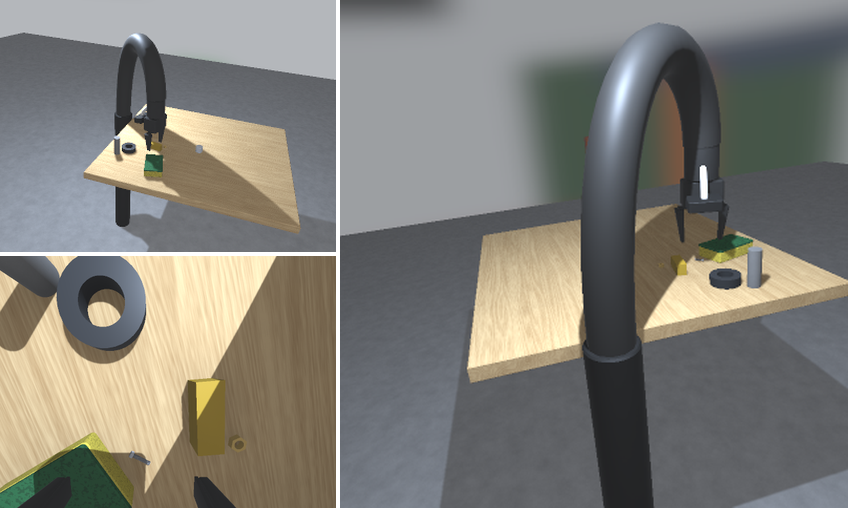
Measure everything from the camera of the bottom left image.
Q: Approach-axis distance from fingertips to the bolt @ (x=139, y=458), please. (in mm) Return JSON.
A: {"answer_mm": 50}
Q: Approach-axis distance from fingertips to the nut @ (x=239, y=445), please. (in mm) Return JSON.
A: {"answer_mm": 53}
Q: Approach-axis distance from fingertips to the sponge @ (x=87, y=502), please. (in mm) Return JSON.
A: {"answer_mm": 24}
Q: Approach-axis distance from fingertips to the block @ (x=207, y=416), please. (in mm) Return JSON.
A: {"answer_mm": 29}
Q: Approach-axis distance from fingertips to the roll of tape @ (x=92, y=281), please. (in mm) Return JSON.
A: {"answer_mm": 35}
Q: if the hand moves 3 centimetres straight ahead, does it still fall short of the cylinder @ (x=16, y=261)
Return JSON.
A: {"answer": false}
